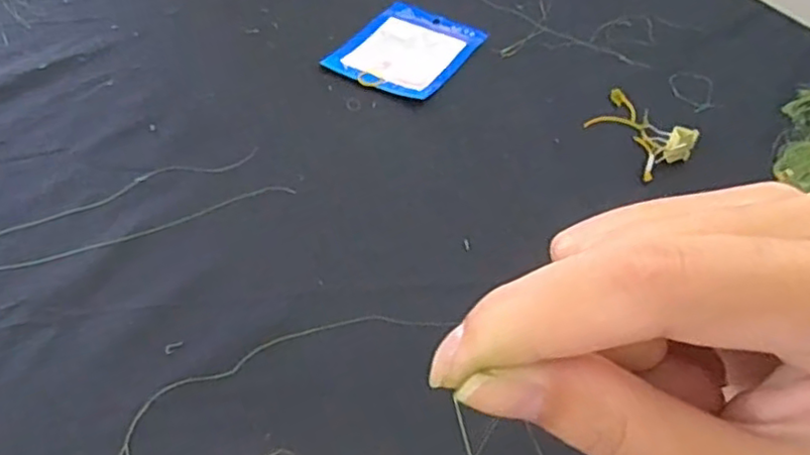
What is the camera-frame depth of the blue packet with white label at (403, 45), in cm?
57.9
